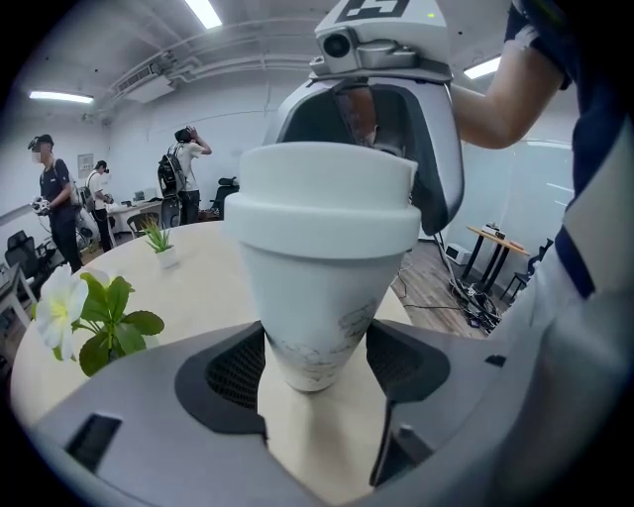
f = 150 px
<question>Measure the spot at pixel x=199, y=176 to the spot at pixel x=201, y=148, straight line. Measure in meters.</question>
<answer>Approx. 1.13 m</answer>
<question>Say the depth of the spot at pixel x=267, y=119. Measure in meters.</question>
<answer>Approx. 1.86 m</answer>
<question>How far do you reckon the spot at pixel x=192, y=204 is from the spot at pixel x=314, y=344? Measure in meters.</question>
<answer>Approx. 2.00 m</answer>
<question>Determine the distance from the spot at pixel x=267, y=119 to the spot at pixel x=223, y=239. Measure in meters.</question>
<answer>Approx. 2.53 m</answer>
<question>I'm trying to figure out how much farther back the spot at pixel x=199, y=176 is than the spot at pixel x=201, y=148. Any idea? Measure in meters.</question>
<answer>Approx. 0.83 m</answer>
<question>Depth to the spot at pixel x=192, y=204, please. Measure in meters.</question>
<answer>Approx. 1.37 m</answer>
<question>Compute the depth of the spot at pixel x=260, y=275 in camera coordinates. Measure in meters.</question>
<answer>Approx. 0.05 m</answer>
<question>distance camera the spot at pixel x=314, y=344
Measure in meters.</question>
<answer>Approx. 0.06 m</answer>
